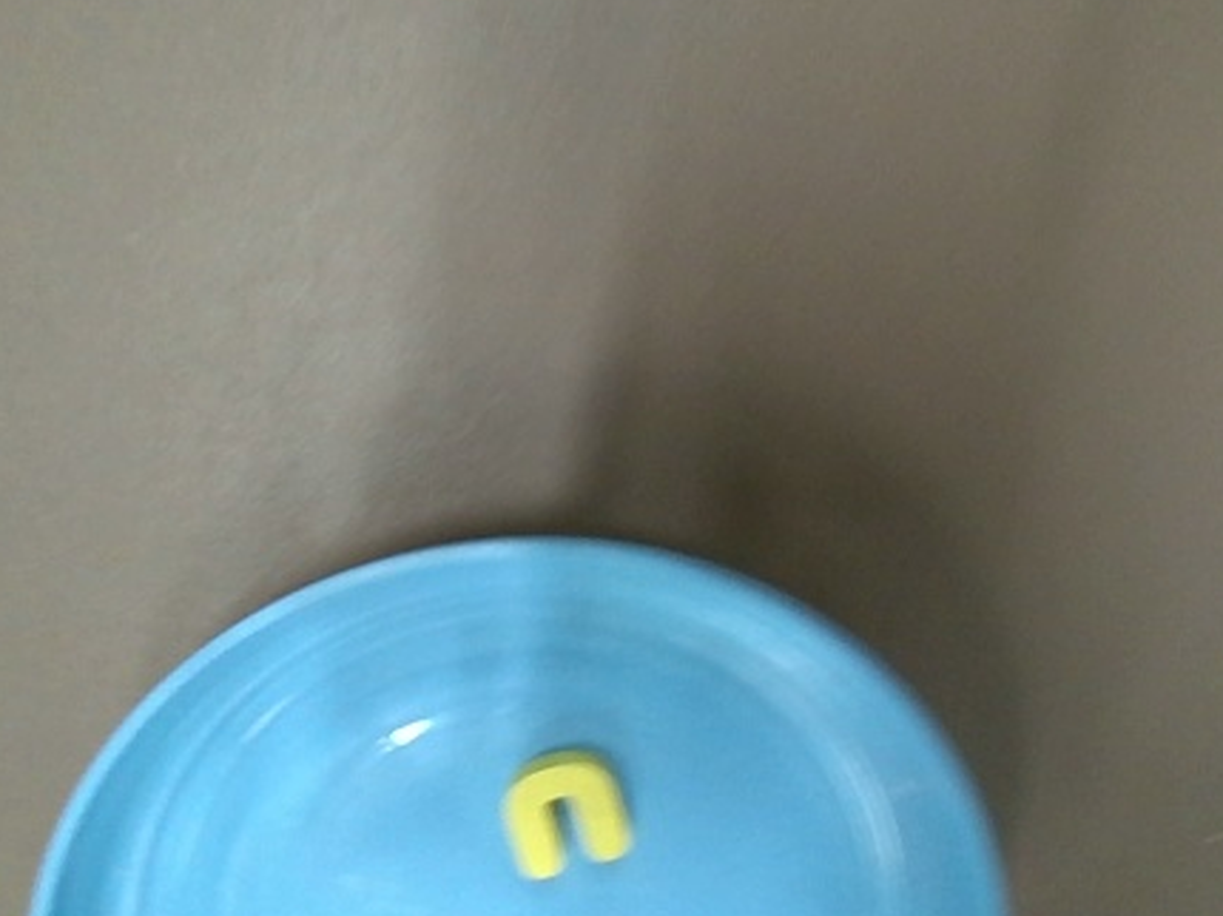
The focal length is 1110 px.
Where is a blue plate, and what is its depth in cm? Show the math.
Location: (186, 803)
Endpoints: (38, 884), (999, 884)
Apparent size = 999 − 38 = 961 px
Real size ≈ 18.8 cm
Depth = focal length × real size ÷ apparent size = 1110 × 18.8 ÷ 961 = 21.7 cm
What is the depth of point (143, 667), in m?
0.225
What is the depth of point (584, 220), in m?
0.215
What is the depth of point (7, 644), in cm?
22.1
